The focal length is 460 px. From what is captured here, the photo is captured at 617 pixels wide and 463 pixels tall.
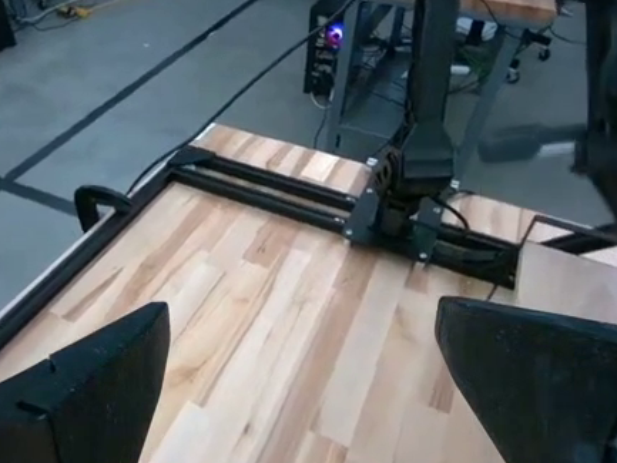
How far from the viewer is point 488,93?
1807 mm

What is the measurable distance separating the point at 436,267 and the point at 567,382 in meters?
0.619

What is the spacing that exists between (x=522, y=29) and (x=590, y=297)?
4.727 feet

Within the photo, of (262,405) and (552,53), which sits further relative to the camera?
(552,53)

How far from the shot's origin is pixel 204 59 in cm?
316.8

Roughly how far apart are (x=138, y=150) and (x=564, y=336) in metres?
2.452

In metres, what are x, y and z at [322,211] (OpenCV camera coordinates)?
(0.020, -0.030, 0.717)

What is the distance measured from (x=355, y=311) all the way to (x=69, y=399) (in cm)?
55.3

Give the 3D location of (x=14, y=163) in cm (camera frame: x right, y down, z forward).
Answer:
(-144.7, -33.9, 213.5)

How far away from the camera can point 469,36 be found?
2.915 metres

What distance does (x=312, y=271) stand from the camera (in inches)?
25.33

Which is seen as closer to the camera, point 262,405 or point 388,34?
point 262,405

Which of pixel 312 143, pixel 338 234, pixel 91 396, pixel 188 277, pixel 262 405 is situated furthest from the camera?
pixel 312 143

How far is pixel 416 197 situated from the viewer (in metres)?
0.620

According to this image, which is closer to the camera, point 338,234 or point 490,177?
point 338,234

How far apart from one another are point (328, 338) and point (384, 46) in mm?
2651

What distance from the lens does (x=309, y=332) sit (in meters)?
0.569

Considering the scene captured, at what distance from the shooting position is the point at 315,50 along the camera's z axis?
273.2cm

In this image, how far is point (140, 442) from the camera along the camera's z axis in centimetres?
8.5

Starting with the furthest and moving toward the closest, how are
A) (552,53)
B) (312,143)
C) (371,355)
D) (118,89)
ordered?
(552,53), (118,89), (312,143), (371,355)

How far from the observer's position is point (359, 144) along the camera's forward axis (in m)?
2.255

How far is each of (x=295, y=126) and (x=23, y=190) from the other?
144.1 cm

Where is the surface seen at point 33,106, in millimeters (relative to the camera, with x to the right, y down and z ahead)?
(-1597, -731, 2532)
